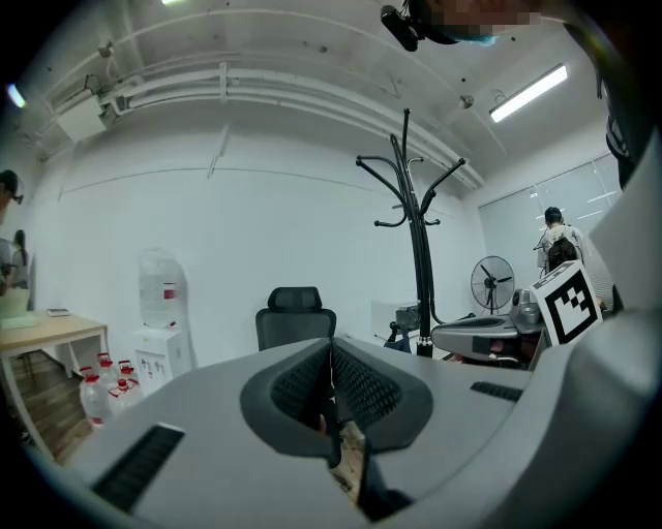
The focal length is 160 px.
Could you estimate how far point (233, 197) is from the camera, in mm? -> Close to 1124mm.
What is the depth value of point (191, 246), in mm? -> Looks like 959mm.
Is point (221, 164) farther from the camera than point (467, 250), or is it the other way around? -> Point (467, 250) lies farther out.
